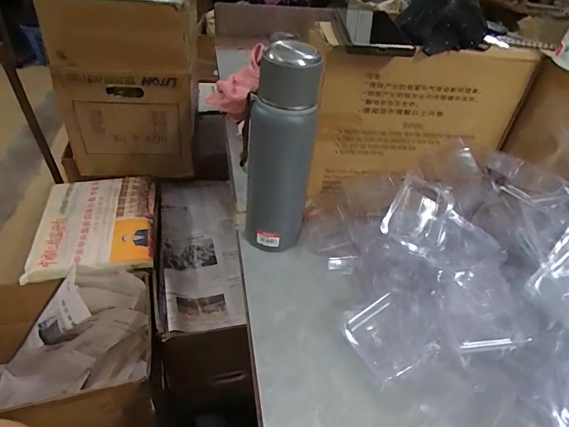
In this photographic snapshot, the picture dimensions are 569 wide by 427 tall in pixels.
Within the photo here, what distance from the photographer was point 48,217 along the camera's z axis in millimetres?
974

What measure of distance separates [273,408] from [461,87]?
45.7cm

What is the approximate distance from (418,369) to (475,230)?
0.19 meters

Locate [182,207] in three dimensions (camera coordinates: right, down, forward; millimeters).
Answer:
(-319, -18, 1197)

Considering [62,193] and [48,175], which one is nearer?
[62,193]

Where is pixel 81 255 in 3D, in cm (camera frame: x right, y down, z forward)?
(-47.1, 9.8, 88.3)

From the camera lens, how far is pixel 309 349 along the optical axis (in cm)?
44.8

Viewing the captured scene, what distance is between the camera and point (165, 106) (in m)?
1.03

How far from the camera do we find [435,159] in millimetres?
588

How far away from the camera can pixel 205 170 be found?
1.23m

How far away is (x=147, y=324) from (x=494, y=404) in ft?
2.61

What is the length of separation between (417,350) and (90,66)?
1.04 metres

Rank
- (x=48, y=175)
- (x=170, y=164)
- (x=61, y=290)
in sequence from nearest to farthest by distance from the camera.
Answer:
(x=61, y=290) → (x=170, y=164) → (x=48, y=175)

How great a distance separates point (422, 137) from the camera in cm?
56.3

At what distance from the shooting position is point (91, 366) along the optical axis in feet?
3.52

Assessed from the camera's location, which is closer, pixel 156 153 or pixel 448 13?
pixel 448 13

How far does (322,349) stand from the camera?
452 millimetres

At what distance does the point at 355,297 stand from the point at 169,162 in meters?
0.84

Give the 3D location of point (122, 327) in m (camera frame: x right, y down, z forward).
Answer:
(-0.402, 0.282, 0.946)

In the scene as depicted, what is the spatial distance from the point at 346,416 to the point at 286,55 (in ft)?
1.26

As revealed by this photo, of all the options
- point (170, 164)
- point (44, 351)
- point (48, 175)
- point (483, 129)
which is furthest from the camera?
point (48, 175)

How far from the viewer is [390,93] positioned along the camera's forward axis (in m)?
0.51
